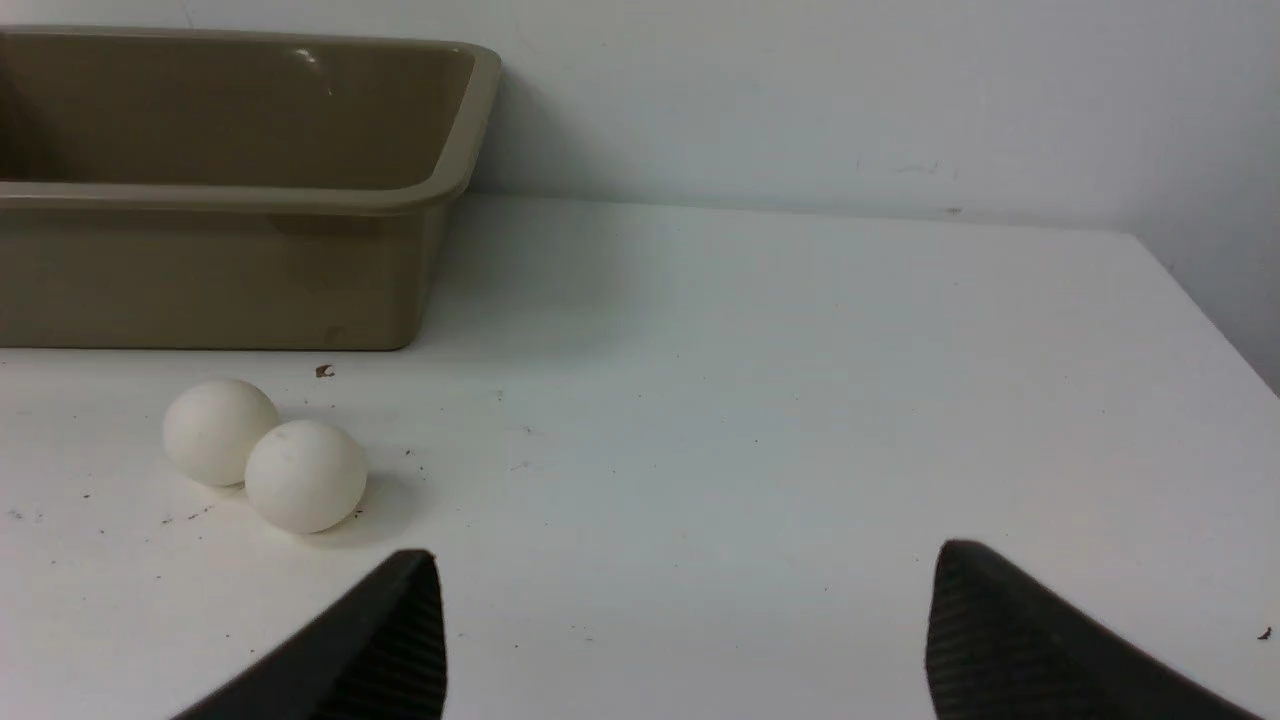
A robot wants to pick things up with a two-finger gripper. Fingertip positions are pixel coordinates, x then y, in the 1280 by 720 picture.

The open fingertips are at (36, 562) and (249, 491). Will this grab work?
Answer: No

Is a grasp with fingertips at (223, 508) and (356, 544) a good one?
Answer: Yes

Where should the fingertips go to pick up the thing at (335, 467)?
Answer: [[212, 530], [402, 468]]

